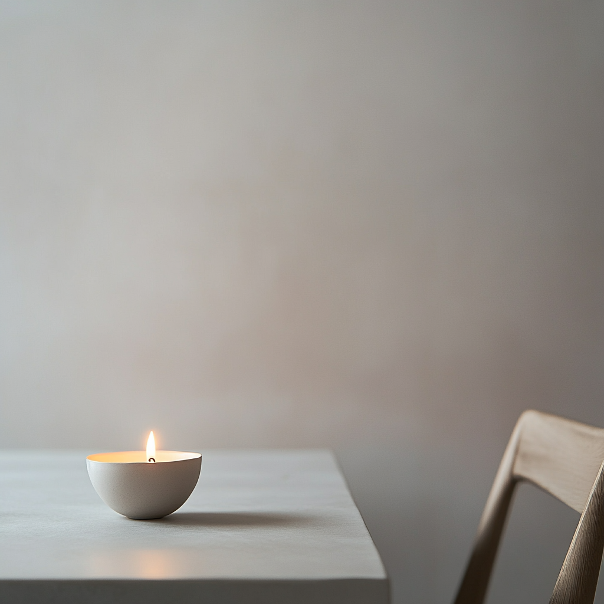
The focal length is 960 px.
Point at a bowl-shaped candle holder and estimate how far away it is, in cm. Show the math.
Position in the image: (144, 481)
Opposite edges: (91, 481), (197, 481)
Apparent size = 197 - 91 = 106 px
Real size ≈ 10.3 cm
Distance from the camera = focal length * real size / apparent size = 960 * 10.3 / 106 = 93.3 cm
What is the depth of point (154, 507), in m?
0.93
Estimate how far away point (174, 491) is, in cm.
93.2
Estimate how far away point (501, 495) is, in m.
1.21
